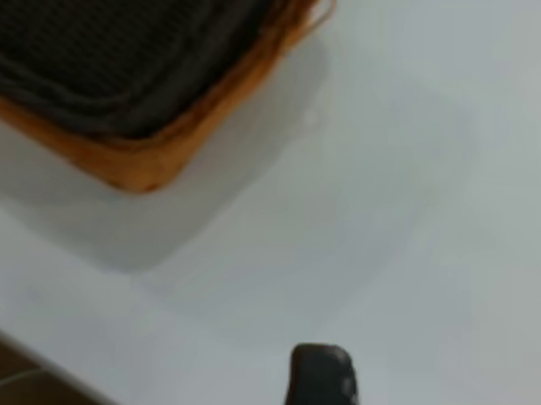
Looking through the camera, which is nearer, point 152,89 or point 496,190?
point 152,89

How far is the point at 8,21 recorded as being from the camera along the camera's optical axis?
1.825 feet

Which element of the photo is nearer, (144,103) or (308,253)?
(144,103)

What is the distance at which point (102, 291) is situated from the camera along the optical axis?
0.531 meters

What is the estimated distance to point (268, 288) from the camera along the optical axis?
0.536 meters

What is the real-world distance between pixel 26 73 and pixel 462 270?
0.848 ft

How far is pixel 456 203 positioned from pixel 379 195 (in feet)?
0.144

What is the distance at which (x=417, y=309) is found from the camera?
21.00 inches

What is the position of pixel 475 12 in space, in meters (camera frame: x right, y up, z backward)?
(0.133, 0.124, -0.638)

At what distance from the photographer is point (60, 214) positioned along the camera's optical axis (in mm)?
554

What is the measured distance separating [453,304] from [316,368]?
1.408 ft

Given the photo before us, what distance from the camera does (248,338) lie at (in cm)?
52.1

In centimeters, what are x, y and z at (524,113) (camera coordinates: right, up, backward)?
(15.3, 5.4, -59.9)

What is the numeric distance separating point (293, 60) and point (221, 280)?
0.520ft

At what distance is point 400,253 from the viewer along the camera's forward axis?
1.802 ft

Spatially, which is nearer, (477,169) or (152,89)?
(152,89)

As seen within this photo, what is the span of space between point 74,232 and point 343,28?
0.716 ft

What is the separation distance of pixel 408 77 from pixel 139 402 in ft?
0.847

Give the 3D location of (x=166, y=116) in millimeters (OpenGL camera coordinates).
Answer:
(-51, 42, -474)

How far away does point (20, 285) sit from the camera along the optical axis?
0.532 meters

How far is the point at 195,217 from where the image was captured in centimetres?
55.5
